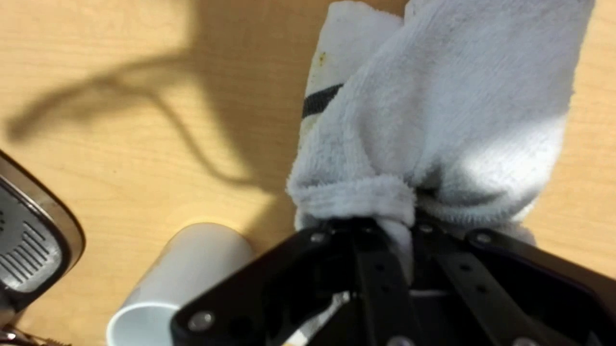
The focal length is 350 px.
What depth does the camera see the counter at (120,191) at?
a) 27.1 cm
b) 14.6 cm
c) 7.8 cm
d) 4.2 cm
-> a) 27.1 cm
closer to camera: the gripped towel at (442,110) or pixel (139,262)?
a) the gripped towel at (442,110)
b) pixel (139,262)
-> a) the gripped towel at (442,110)
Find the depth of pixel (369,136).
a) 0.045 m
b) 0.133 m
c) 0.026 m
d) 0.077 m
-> b) 0.133 m
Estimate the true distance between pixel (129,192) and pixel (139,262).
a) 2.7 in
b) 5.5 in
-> a) 2.7 in
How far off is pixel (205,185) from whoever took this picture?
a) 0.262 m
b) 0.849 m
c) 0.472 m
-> a) 0.262 m
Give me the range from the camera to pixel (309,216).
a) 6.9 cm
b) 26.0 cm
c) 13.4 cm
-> c) 13.4 cm
